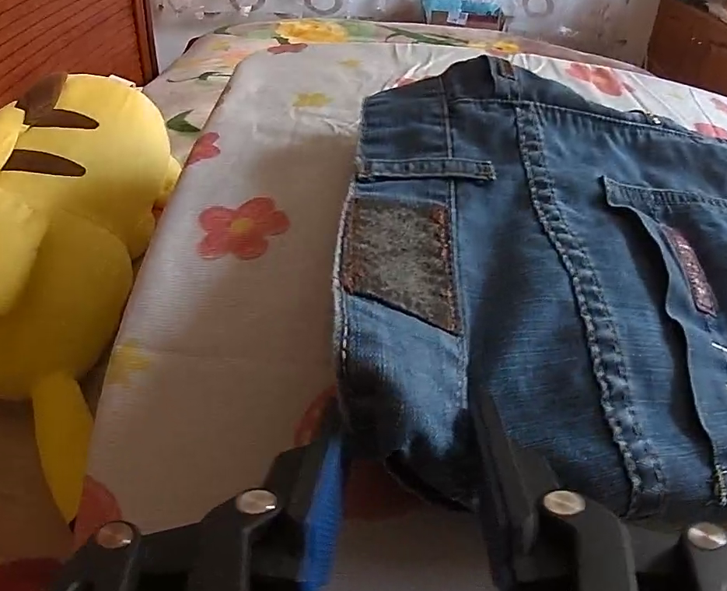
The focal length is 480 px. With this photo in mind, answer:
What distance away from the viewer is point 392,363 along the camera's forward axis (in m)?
0.118

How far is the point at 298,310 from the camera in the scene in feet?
0.559

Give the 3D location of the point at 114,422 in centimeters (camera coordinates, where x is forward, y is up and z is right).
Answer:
(13.9, -4.1, -8.2)

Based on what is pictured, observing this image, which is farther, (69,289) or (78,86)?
(78,86)

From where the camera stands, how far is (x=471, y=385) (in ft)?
0.416

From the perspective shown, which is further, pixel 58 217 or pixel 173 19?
pixel 173 19

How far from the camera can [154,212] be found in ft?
1.798

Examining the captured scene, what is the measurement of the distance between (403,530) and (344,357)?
4.9cm

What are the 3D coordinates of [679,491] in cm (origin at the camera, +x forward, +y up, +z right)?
(9.9, -5.3, 8.2)

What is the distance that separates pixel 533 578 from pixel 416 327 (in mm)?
83

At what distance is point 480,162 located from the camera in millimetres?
194

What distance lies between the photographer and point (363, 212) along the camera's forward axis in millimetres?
177

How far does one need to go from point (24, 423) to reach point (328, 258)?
35.8 centimetres

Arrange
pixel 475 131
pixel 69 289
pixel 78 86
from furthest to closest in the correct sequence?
pixel 78 86 → pixel 69 289 → pixel 475 131

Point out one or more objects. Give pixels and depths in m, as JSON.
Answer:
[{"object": "blue denim pants", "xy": [616, 287], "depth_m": 0.147}, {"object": "yellow plush toy", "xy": [26, 256], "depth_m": 0.311}, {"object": "white flowered sheet", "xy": [236, 272], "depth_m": 0.183}]

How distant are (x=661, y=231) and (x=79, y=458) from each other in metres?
0.411

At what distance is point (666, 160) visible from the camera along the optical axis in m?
0.212

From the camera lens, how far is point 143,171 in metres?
0.482
